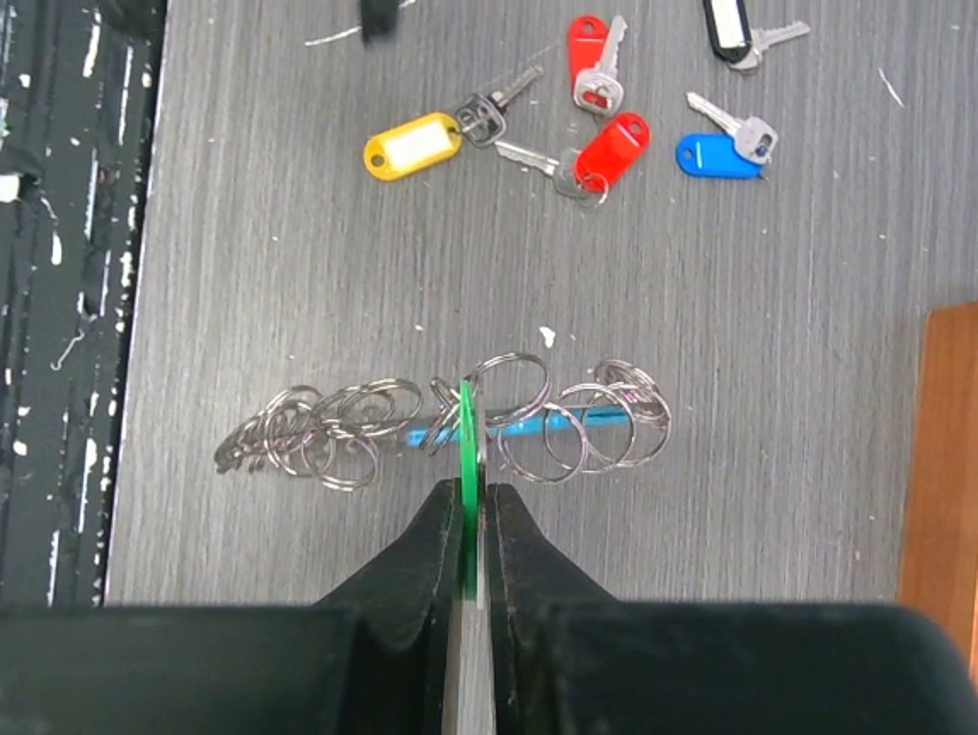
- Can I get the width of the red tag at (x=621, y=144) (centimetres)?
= 2.1
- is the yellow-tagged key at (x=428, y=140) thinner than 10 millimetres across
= no
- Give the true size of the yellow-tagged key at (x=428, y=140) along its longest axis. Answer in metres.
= 0.047
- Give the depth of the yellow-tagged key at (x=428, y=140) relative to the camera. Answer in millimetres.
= 318
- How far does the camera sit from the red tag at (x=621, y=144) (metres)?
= 0.333
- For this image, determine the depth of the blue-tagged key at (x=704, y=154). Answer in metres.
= 0.342
